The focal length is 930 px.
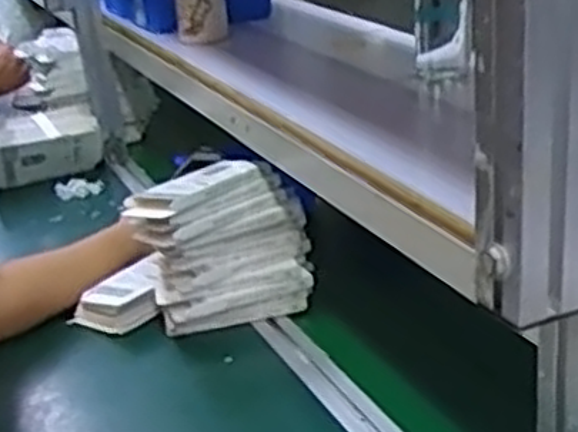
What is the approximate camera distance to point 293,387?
2.889ft

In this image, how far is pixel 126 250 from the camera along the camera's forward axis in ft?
3.48

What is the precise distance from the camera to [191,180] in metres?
0.99

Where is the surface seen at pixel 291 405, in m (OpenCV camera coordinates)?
(0.002, 0.175, 0.850)

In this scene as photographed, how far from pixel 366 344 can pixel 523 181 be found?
580 mm

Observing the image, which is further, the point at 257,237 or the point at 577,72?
the point at 257,237

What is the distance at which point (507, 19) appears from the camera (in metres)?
0.39

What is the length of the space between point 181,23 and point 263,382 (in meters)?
0.51

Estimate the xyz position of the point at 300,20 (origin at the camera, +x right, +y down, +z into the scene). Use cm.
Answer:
(2.0, -30.4, 150.5)

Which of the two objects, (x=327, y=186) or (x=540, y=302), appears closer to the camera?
(x=540, y=302)

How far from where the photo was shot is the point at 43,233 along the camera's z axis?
4.360 feet

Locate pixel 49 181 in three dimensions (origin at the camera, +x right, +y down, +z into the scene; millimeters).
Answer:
(-348, -47, 1409)

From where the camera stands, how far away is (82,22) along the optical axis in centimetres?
144.4

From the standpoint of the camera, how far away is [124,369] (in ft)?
3.08

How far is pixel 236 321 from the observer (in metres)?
0.97

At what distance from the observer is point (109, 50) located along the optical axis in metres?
1.48

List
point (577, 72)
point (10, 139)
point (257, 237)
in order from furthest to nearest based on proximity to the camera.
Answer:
point (10, 139) > point (257, 237) > point (577, 72)

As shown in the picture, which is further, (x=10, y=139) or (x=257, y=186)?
(x=10, y=139)

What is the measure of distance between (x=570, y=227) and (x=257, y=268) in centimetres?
57.0

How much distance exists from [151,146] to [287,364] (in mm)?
758

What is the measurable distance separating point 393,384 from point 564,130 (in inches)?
22.79

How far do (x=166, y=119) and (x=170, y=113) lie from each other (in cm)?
1.2

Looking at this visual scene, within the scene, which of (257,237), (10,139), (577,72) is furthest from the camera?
(10,139)
